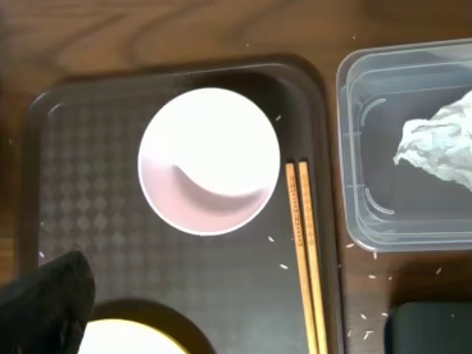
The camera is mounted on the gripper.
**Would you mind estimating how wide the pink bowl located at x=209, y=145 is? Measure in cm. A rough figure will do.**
12cm

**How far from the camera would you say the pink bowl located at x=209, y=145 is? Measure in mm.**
378mm

